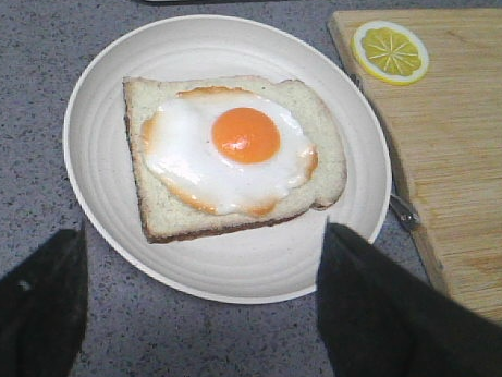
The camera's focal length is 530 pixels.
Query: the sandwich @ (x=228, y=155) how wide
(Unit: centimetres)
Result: ~13.6 cm
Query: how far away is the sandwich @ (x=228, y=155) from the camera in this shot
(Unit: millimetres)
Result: ~313 mm
